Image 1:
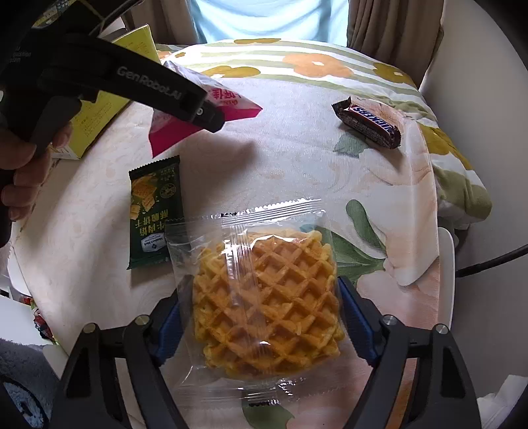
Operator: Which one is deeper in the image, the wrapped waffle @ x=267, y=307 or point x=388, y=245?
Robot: Point x=388, y=245 sits farther back.
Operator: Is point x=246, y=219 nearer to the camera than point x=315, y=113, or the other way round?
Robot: It's point x=246, y=219.
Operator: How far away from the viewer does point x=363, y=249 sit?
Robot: The camera is 0.125 m from point x=363, y=249.
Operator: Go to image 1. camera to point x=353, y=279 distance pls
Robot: Depth: 0.117 m.
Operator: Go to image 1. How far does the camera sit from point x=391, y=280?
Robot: Its depth is about 0.114 m.
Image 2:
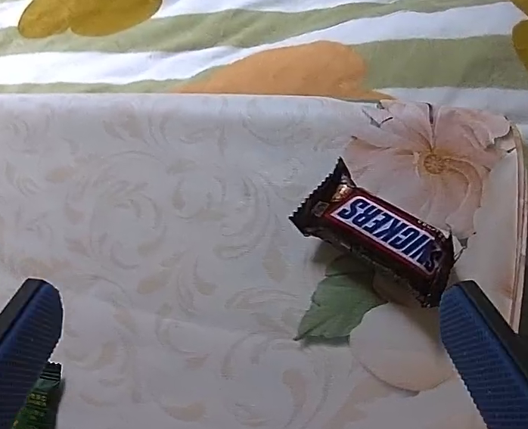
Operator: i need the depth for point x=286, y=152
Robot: I'd estimate 0.246 m.
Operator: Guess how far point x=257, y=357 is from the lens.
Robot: Maybe 0.203 m.
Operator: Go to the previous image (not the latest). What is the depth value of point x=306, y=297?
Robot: Depth: 0.092 m.
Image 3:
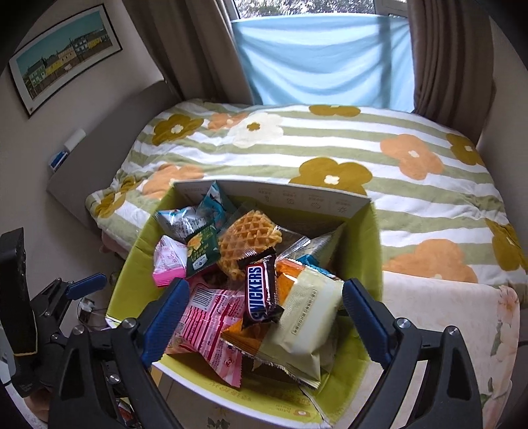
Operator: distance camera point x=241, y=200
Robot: Close to 0.292 m.
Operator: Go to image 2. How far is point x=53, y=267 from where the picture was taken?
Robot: About 0.240 m.
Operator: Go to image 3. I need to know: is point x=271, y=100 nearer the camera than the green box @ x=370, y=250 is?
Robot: No.
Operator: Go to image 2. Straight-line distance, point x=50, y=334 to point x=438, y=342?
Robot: It comes to 0.157 m.
